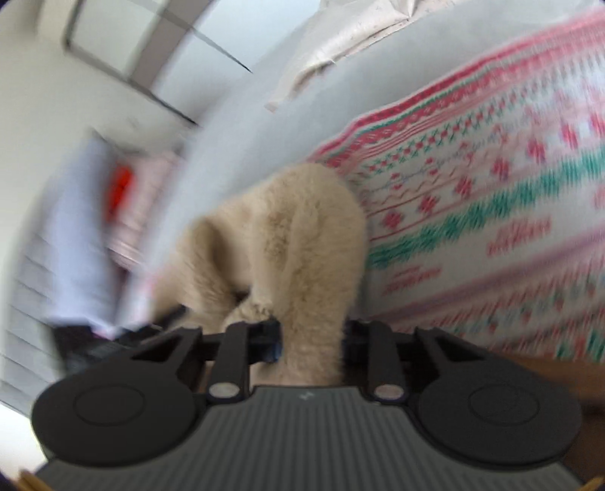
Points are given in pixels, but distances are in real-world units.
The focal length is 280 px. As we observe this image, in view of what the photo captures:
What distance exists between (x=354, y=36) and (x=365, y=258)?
34.5cm

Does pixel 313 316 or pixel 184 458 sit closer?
pixel 184 458

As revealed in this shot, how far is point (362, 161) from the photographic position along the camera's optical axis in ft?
0.641

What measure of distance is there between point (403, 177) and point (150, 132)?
219.7cm

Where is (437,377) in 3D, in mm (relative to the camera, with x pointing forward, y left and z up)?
(61, -34, -33)

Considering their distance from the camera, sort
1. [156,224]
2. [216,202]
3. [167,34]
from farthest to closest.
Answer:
[167,34], [156,224], [216,202]

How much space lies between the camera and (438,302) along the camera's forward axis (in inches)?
4.51

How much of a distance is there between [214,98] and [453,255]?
2214 mm

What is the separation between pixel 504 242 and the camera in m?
0.100

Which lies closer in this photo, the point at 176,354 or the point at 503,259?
the point at 176,354

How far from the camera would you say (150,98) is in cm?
181.1

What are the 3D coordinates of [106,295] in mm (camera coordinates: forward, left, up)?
(835, 729, -177)

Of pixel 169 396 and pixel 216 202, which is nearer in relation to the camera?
pixel 169 396

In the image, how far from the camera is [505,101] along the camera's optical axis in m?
0.121

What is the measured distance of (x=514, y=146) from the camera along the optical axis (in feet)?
0.361

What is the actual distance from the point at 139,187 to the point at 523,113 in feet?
3.975

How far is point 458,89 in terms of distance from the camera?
6.01 inches

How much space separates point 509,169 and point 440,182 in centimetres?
4.1

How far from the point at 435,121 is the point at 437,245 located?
0.300 ft

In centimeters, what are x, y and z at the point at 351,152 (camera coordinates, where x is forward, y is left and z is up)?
(21.1, -3.5, 7.4)

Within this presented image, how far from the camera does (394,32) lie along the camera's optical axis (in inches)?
9.88

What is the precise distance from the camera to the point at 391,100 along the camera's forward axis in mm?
202

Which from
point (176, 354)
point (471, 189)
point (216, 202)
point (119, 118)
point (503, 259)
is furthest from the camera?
point (119, 118)
